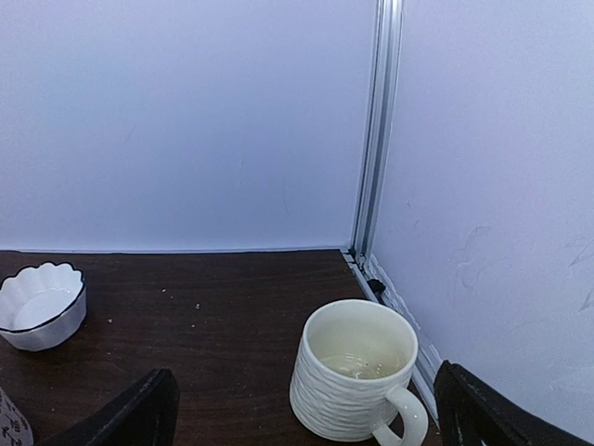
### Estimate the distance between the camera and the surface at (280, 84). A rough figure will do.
approx. 17 inches

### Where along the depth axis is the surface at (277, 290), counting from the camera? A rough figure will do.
approx. 16 inches

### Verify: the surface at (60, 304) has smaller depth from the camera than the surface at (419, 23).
yep

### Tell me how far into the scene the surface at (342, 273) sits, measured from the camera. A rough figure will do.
approx. 18 inches

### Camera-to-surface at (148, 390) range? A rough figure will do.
approx. 3 inches

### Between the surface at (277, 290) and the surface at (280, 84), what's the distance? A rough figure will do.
approx. 12 inches

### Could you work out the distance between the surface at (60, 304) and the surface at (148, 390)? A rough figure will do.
approx. 14 inches

